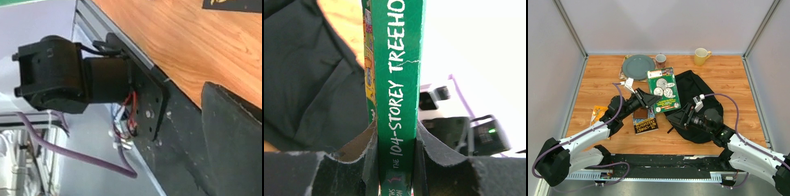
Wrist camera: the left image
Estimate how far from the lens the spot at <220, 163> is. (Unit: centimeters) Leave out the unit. 13.3
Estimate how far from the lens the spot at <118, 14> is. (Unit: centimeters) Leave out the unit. 59.4
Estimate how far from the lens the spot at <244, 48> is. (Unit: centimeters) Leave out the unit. 34.2
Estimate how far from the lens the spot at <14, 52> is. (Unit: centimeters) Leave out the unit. 78.7
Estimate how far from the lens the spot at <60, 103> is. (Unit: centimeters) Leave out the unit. 47.6
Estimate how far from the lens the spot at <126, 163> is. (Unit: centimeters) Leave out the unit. 56.1
